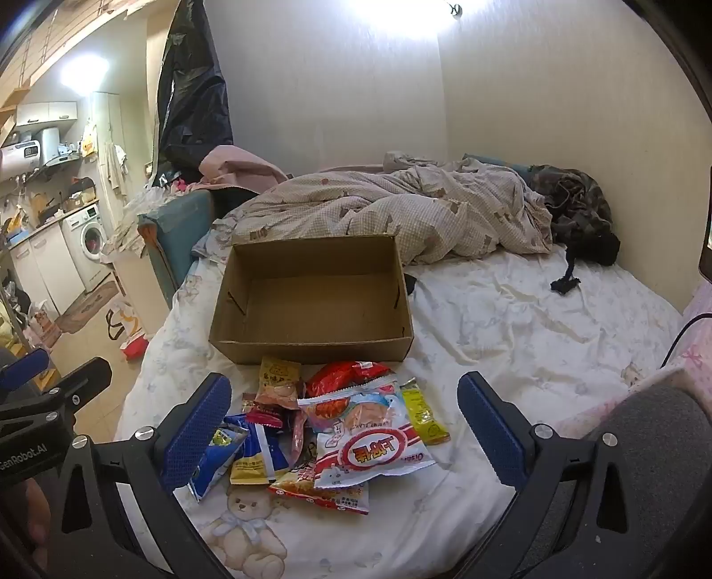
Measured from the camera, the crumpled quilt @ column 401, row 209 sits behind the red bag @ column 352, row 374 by 12.7 in.
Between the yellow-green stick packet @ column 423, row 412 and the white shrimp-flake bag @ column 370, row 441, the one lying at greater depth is the yellow-green stick packet.
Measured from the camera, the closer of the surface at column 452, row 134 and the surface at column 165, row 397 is the surface at column 165, row 397.
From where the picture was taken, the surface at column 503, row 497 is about 7.7 in away.
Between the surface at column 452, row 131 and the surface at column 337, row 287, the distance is 67.7 in.
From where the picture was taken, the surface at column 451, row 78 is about 51.9 in away.
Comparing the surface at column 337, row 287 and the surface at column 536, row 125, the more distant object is the surface at column 536, row 125.
